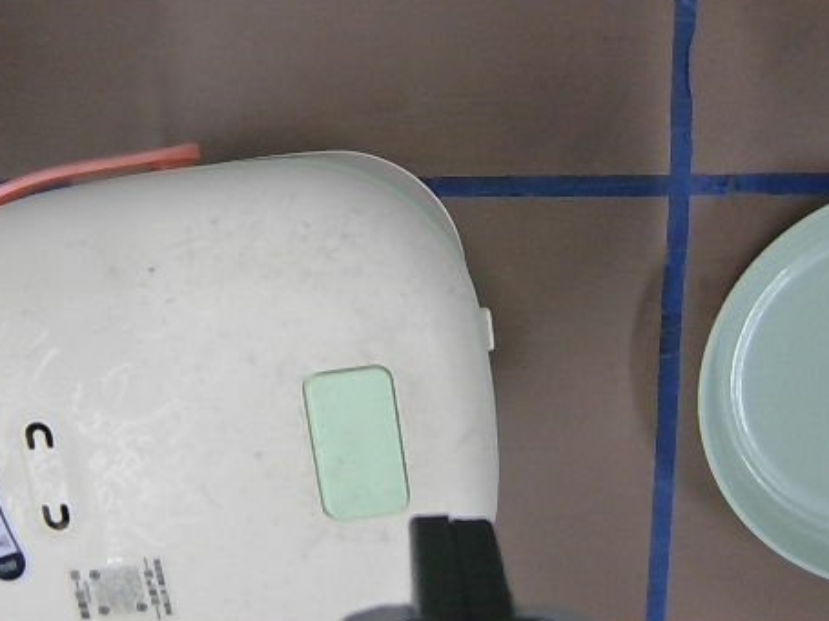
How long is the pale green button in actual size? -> Physically, the pale green button is about 0.045 meters in length.
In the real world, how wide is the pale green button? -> The real-world width of the pale green button is close to 0.025 meters.
